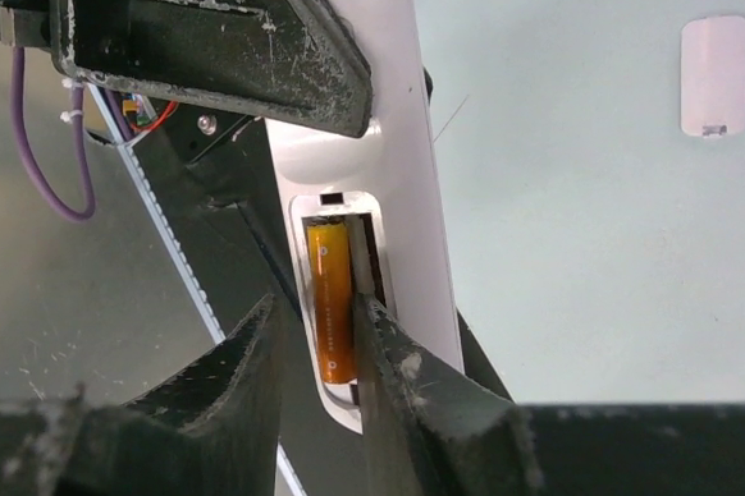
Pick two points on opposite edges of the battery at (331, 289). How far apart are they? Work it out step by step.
Real span ≈ 4.4 cm
Endpoints: (326, 221), (338, 384)
Apparent span = √((338 − 326)² + (384 − 221)²) = 163 px
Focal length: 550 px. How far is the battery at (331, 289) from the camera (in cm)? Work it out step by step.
Distance from the camera = focal length × real span ÷ apparent span = 550 × 4.4 ÷ 163 = 14.8 cm
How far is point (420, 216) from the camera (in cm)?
13.5
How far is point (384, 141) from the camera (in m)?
0.13
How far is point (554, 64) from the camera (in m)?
0.31
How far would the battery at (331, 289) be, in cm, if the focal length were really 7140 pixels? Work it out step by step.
Distance from the camera = focal length × real span ÷ apparent span = 7140 × 4.4 ÷ 163 = 192.7 cm
